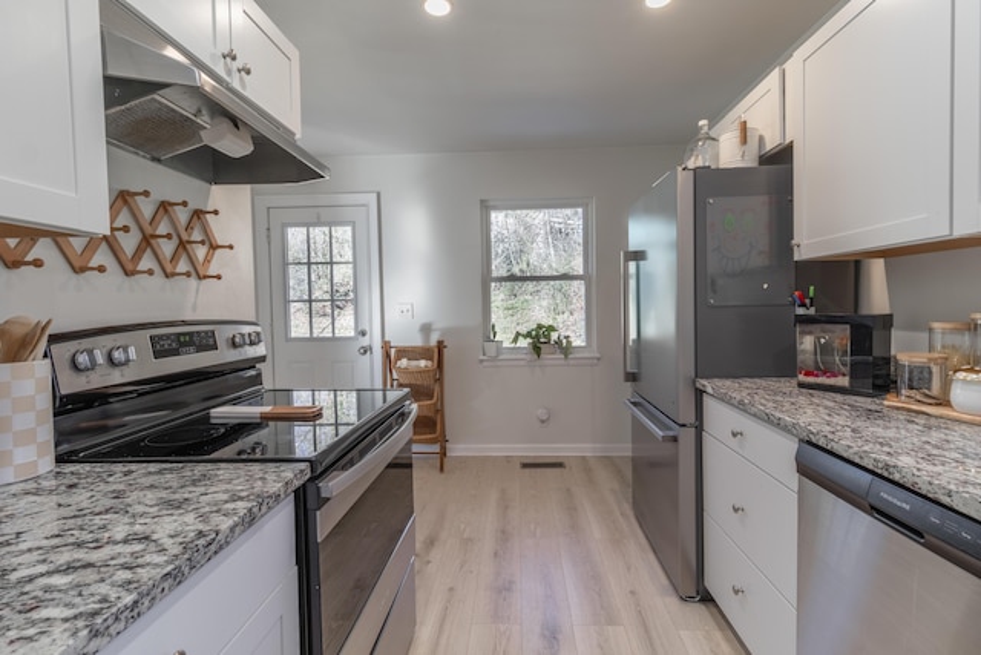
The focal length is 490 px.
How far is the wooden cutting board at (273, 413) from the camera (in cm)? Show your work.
Edges: (209, 414), (324, 412)
Real span ≈ 28.9 cm
Apparent span = √((324 - 209)² + (414 - 412)²) = 115 px
Distance from the camera = focal length · real span / apparent span = 490 · 28.9 / 115 = 123.1 cm
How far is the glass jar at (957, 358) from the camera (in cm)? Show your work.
Edges: (948, 321), (948, 400)
Real span ≈ 20.4 cm
Apparent span = 400 - 321 = 79 px
Distance from the camera = focal length · real span / apparent span = 490 · 20.4 / 79 = 126.5 cm
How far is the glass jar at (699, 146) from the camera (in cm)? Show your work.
Edges: (702, 119), (702, 167)
Real span ≈ 18.5 cm
Apparent span = 167 - 119 = 48 px
Distance from the camera = focal length · real span / apparent span = 490 · 18.5 / 48 = 188.9 cm
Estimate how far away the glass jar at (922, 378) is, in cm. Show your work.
Edges: (894, 374), (949, 374)
Real span ≈ 14.2 cm
Apparent span = 949 - 894 = 55 px
Distance from the camera = focal length · real span / apparent span = 490 · 14.2 / 55 = 126.5 cm
